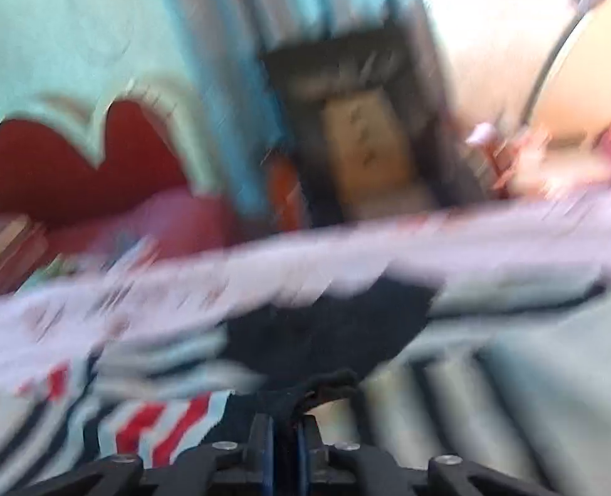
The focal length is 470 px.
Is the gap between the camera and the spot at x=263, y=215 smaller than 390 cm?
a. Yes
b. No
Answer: a
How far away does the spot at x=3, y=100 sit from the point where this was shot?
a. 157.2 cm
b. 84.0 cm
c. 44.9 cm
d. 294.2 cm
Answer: a
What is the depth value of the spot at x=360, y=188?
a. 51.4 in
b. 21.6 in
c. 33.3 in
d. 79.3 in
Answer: a
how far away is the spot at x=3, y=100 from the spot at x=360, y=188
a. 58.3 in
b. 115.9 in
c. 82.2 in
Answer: a
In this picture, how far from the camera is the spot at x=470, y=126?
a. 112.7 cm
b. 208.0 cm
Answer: a
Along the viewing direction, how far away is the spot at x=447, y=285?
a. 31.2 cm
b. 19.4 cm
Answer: a
